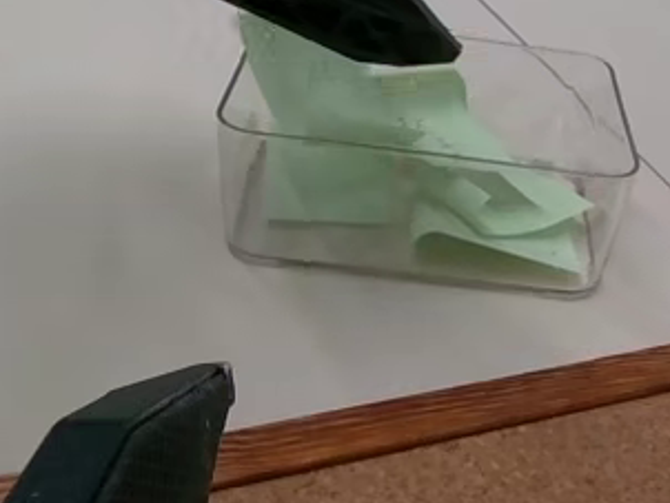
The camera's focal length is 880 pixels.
does the point at (7, 304) exceed 10 centimetres in distance from the camera
Yes.

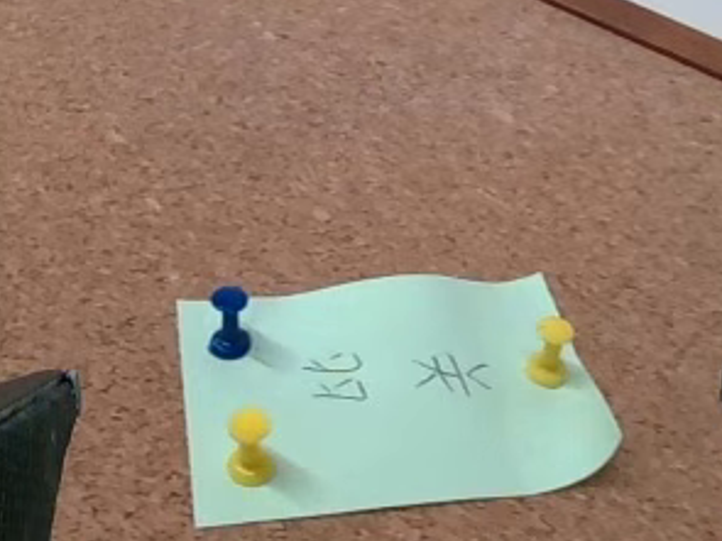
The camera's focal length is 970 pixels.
does the point at (351, 177) exceed 10 centimetres in distance from the camera
Yes.

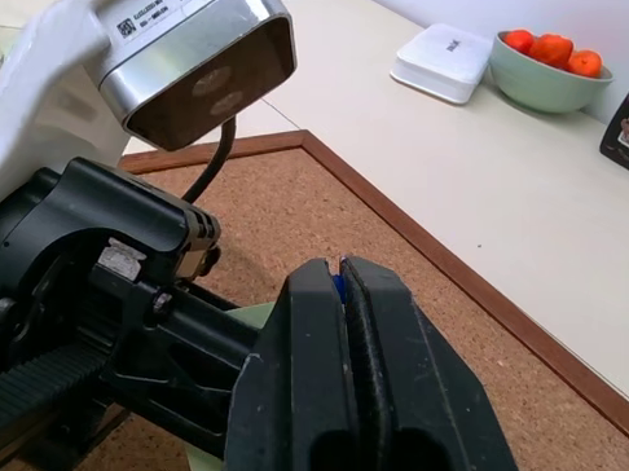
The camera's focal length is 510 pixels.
does the point at (23, 234) exceed 22 centimetres in distance from the camera
No.

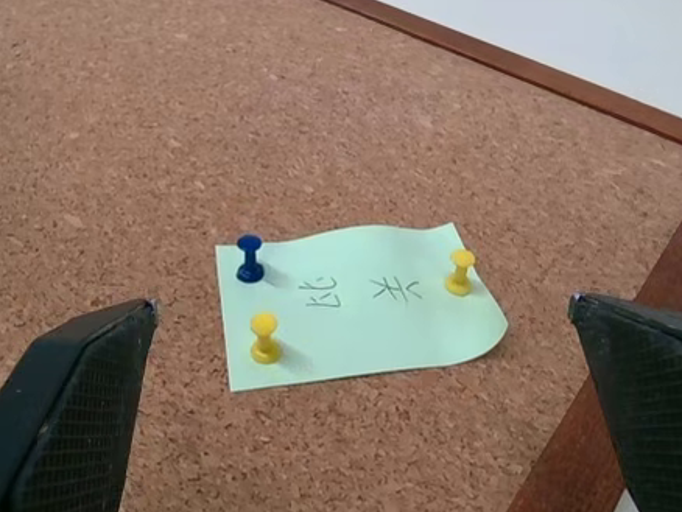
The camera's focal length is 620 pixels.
does the point at (396, 307) exceed 30 centimetres in distance from the camera
No.

